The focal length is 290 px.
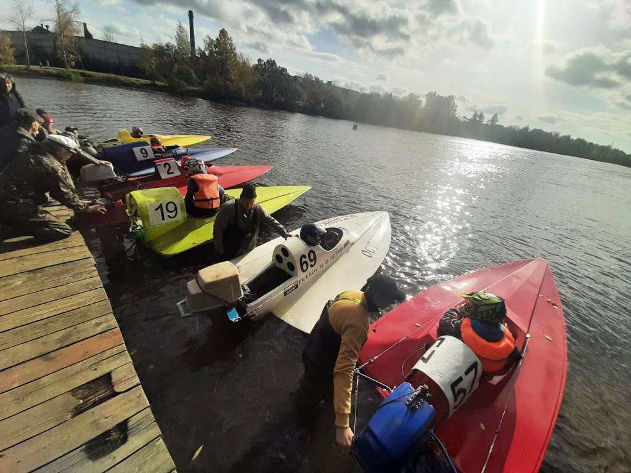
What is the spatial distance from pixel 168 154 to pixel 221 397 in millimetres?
10999

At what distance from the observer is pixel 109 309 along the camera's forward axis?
3.90 meters

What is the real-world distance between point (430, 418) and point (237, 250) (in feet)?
16.3

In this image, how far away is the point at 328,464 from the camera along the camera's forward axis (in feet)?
12.0

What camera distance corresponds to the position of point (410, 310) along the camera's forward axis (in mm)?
5586

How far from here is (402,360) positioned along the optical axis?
4426 mm

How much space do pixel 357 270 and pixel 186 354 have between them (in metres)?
4.10

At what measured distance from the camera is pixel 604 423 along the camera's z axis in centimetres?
505

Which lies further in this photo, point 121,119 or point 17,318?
point 121,119

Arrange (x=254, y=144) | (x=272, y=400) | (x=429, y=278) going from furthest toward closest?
1. (x=254, y=144)
2. (x=429, y=278)
3. (x=272, y=400)

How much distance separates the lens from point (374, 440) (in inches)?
91.7

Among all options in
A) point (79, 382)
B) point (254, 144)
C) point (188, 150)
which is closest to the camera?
point (79, 382)

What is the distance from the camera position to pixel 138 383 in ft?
10.2

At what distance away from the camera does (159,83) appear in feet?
173

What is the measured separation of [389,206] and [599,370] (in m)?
9.20

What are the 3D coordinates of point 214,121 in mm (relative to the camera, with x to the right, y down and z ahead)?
(-10579, -11994, 29953)

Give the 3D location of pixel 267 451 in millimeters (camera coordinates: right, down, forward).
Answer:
(-611, 2748, 3672)

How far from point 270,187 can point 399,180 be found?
1094cm

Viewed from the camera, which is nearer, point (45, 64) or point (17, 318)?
point (17, 318)

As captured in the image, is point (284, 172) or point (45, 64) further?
point (45, 64)

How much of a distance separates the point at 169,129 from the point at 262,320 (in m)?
23.1

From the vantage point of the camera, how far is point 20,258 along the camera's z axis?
4434 millimetres

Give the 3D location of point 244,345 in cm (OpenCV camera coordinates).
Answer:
(-125, 191, 505)
